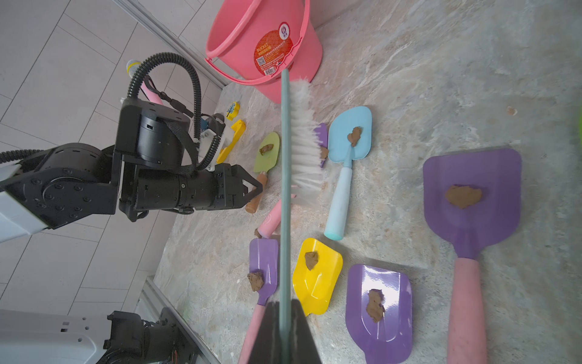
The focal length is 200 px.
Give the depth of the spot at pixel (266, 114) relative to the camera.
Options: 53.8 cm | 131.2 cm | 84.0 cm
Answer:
53.8 cm
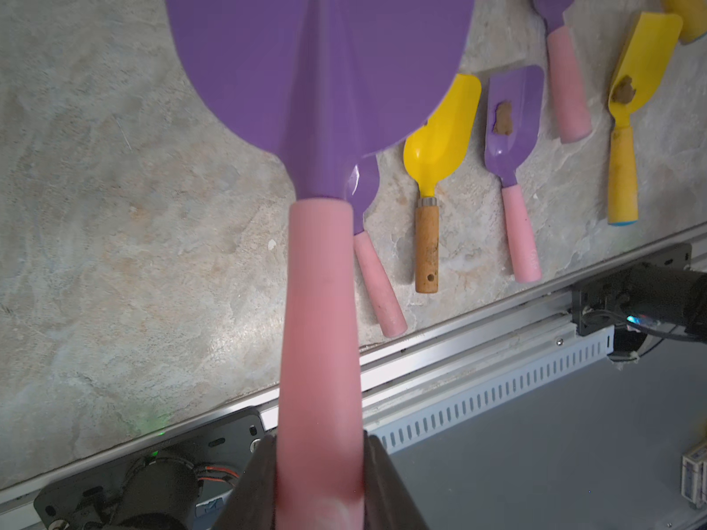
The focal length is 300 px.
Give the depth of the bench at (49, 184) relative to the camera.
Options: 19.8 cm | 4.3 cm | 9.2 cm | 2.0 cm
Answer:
19.8 cm
